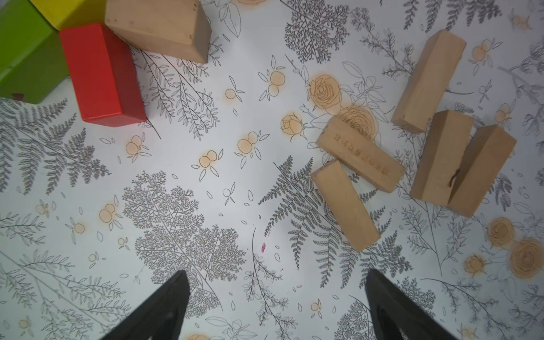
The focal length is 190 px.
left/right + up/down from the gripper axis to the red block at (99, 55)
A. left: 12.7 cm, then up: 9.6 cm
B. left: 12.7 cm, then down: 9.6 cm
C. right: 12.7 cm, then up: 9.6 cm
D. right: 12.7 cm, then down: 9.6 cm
A. left: 12.7 cm, then up: 9.6 cm

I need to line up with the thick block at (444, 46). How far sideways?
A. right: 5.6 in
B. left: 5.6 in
A. right: 5.6 in

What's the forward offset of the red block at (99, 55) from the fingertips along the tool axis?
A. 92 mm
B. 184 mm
A. 92 mm

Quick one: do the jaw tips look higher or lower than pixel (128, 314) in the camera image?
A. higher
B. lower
A. higher

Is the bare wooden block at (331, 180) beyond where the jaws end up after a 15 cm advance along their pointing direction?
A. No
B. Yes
A. No

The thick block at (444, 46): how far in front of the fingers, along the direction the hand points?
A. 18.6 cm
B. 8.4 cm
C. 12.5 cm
C. 12.5 cm

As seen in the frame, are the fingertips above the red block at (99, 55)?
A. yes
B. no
B. no

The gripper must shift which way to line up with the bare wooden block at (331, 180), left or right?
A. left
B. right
B. right

